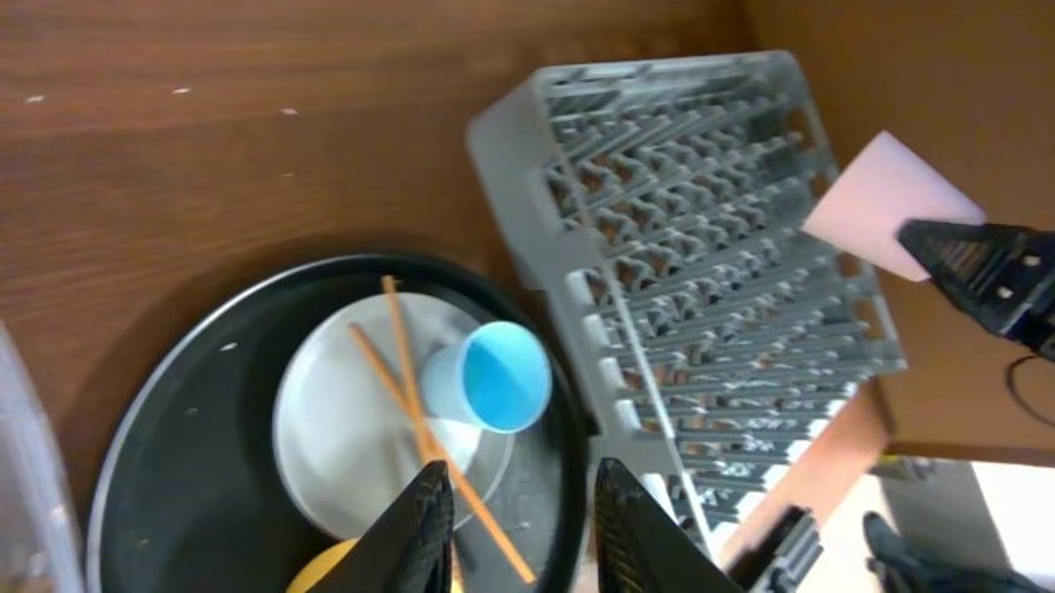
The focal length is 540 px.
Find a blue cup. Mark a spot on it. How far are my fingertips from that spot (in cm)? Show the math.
Where the fingertips would meet: at (523, 487), depth ≈ 9.5 cm
Blue cup: at (488, 373), depth ≈ 41.0 cm
Forward = object depth - fingertip depth = 41.0 - 9.5 = 31.5 cm
Right of the fingertips ≈ -3.0 cm
Down from the fingertips ≈ 2.4 cm
Distance = sqrt(forward^2 + right^2 + down^2) = sqrt(31.5^2 + (-3.0)^2 + 2.4^2) = 31.7 cm
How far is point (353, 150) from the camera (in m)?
0.440
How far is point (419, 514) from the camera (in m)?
0.072
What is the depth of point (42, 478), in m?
0.222
